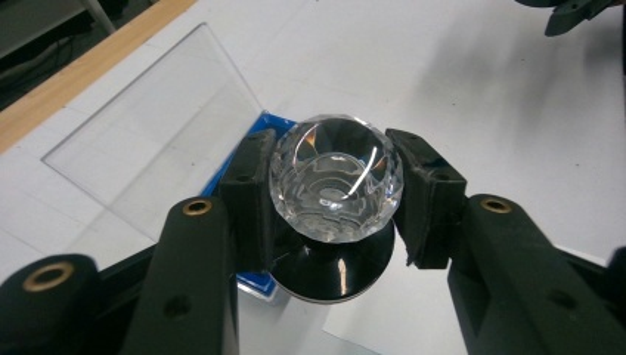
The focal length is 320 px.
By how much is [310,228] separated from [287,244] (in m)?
0.021

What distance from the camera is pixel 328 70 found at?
0.330 meters

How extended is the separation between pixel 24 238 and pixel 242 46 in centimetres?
27.4

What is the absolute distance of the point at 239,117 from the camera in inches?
11.85

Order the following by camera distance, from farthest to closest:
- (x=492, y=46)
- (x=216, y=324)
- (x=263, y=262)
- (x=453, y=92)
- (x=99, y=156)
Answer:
(x=492, y=46), (x=453, y=92), (x=99, y=156), (x=263, y=262), (x=216, y=324)

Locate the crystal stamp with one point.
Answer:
[335, 178]

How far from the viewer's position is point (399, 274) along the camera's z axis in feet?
0.671

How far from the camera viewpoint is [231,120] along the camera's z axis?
0.985ft

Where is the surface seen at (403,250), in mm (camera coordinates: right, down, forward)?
(60, 48, 213)

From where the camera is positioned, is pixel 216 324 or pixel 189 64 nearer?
pixel 216 324

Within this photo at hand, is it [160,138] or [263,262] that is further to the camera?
[160,138]

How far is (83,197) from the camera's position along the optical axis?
261 millimetres

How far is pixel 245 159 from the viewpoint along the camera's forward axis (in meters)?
0.092

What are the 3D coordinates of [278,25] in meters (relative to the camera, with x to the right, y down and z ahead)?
(-0.043, -0.185, 0.388)

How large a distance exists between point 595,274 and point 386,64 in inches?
11.65

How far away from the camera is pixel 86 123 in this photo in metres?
0.175

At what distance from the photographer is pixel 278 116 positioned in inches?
10.77

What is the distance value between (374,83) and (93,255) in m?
0.276
